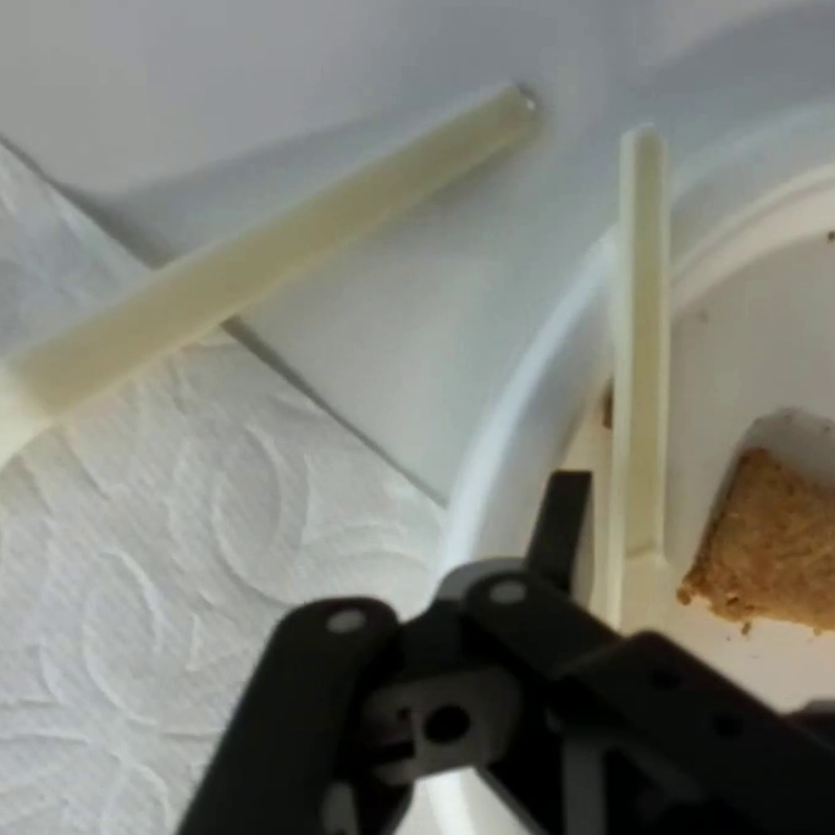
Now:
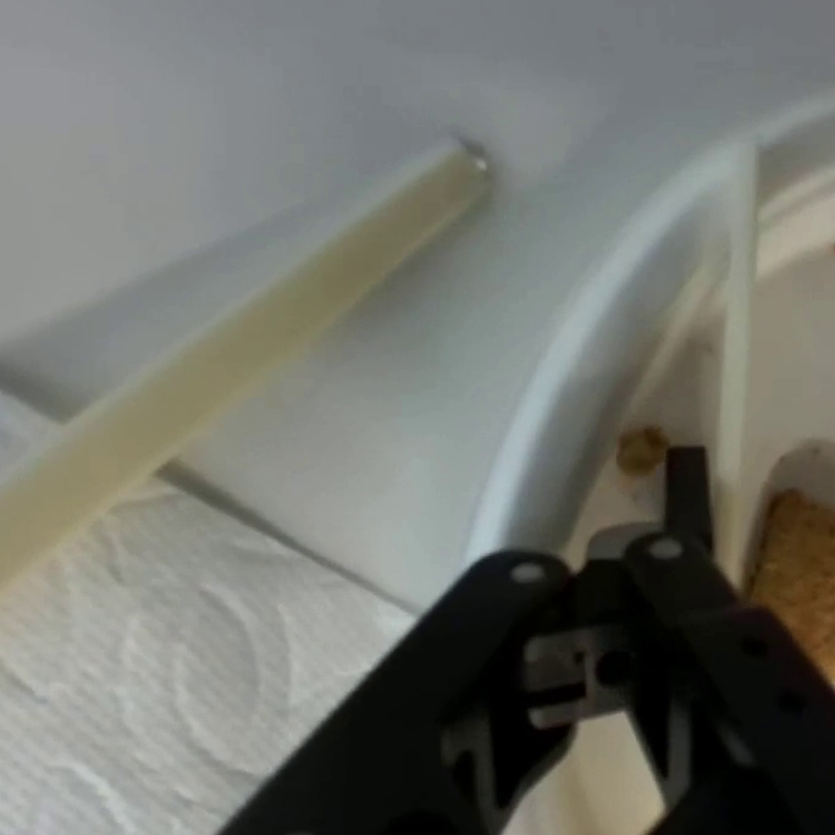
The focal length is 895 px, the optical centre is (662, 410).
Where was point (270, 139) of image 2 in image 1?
[356, 57]
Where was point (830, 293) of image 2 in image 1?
[824, 270]
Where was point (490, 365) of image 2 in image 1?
[512, 282]
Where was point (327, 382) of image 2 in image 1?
[373, 273]
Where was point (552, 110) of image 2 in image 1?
[600, 68]
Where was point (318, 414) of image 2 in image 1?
[361, 299]
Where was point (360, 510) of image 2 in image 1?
[384, 388]
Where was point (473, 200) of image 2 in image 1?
[519, 136]
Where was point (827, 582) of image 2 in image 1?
[779, 525]
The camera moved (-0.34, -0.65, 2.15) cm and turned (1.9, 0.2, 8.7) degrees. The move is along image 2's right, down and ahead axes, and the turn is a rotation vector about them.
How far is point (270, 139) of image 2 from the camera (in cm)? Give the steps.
Same point in image 1: (356, 57)
Lens distortion: small
With the camera's turn undone = (356, 57) rotated by (-1.9, -0.2, -8.7) degrees = (309, 140)
Shift in x = 309 - 270 = 39 px
Pixels from centre = 309 - 662 = -353 px
Depth = (focal length × move right - pixels from centre × move ahead) / shift = (895 × (-0.34) - (-353) × 2.15) / 39 = (-304.3 - (-758.95)) / 39 = 454.65 / 39 = 11.7 cm
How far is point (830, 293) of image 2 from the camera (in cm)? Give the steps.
Same point in image 1: (824, 270)
Lens distortion: small
With the camera's turn undone = (824, 270) rotated by (-1.9, -0.2, -8.7) degrees = (799, 278)
Shift in x = 799 - 830 = -31 px
Pixels from centre = 799 - 662 = 137 px
Depth = (focal length × move right - pixels from centre × move ahead) / shift = (895 × (-0.34) - 137 × 2.15) / (-31) = (-304.3 - 294.55) / (-31) = -598.85 / (-31) = 19.3 cm
